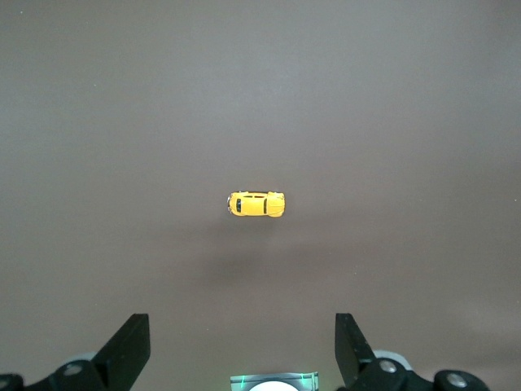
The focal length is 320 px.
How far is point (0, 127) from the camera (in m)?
0.600
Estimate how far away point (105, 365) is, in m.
0.113
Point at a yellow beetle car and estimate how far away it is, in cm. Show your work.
Pixel: (242, 203)
Edge pixels: (227, 204), (284, 204)
Apparent size = 284 - 227 = 57 px
True size ~ 10.9 cm
Distance = focal length * true size / apparent size = 320 * 10.9 / 57 = 61.2 cm
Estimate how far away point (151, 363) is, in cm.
69.2
